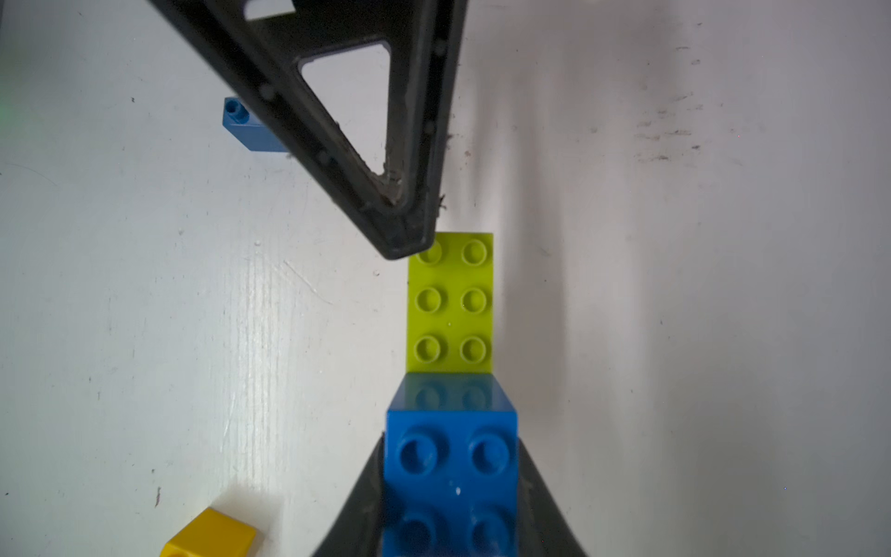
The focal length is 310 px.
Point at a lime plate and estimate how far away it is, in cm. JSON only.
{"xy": [451, 301], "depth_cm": 11.4}
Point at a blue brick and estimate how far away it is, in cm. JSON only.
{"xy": [451, 433], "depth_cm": 7.5}
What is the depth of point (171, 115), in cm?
20.4
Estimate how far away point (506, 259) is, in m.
0.209
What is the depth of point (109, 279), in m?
0.190
